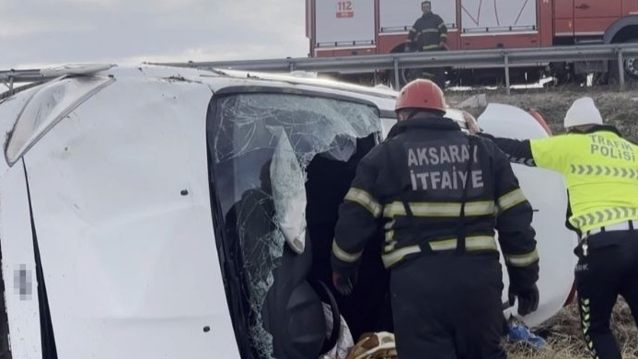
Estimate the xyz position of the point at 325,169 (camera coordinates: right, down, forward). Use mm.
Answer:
(26, -42, 4123)

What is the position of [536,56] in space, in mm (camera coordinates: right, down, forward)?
(2824, -1608, 12563)

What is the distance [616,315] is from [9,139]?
4.36 meters

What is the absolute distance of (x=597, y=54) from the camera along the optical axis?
12266 millimetres

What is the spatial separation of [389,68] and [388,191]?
9.26 metres

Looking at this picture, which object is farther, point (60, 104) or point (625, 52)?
point (625, 52)

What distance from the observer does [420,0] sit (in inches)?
640

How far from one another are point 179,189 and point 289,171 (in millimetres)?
622

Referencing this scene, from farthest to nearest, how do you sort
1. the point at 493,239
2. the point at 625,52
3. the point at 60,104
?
the point at 625,52, the point at 493,239, the point at 60,104

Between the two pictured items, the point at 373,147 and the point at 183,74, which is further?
the point at 373,147

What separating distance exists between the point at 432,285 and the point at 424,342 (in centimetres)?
21

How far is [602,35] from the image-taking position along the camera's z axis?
1584cm

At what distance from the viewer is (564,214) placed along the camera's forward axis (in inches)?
195

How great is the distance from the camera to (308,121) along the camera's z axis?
3756 mm

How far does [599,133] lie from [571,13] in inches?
469

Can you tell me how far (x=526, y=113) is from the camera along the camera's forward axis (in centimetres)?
516

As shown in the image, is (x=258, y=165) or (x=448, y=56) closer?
(x=258, y=165)

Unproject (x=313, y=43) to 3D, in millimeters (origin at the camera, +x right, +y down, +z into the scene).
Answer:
(-108, -2426, 16728)

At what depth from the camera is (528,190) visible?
488cm

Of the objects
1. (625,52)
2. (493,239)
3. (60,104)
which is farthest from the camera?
(625,52)

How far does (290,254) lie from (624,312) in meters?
3.39

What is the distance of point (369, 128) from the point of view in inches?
161

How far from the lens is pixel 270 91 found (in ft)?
11.6
